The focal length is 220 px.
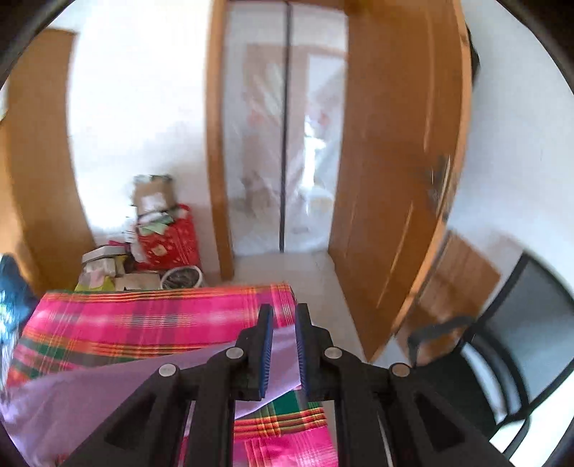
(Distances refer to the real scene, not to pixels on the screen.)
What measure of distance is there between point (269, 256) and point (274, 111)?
110.6cm

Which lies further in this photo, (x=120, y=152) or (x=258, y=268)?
(x=258, y=268)

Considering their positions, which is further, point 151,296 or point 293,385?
point 151,296

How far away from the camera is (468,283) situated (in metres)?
0.633

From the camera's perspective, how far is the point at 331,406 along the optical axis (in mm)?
813

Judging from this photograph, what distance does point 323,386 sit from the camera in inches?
2.64

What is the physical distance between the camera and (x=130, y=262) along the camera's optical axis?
3.598ft

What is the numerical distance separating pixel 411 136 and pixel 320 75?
0.926 m

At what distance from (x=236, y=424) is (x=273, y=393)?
2.95 inches

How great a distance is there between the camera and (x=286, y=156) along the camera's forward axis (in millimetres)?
1402

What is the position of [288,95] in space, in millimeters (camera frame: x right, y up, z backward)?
(21, 1013, -1160)

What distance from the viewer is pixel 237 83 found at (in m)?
1.055

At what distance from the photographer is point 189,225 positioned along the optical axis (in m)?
1.114

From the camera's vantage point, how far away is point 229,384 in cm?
6.2

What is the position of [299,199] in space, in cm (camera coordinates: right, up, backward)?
(10.4, 38.8, -159.9)

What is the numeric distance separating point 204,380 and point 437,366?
0.827 meters

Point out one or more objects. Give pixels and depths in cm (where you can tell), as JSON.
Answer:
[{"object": "wooden door", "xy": [394, 180], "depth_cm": 76.8}, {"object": "red tin", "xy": [169, 236], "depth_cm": 98.8}, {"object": "black chair", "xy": [520, 323]}, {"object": "lilac garment", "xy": [89, 395]}]

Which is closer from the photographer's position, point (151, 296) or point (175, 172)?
point (151, 296)
